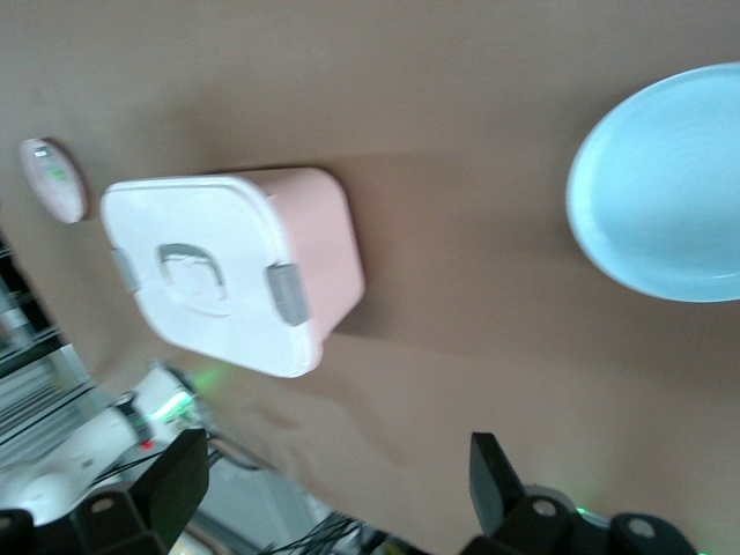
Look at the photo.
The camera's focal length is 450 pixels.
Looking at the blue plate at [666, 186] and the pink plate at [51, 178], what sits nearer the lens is the blue plate.
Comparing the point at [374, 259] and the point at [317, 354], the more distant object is the point at [374, 259].
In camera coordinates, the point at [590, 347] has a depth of 47 cm.
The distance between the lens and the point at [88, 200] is 94 cm.
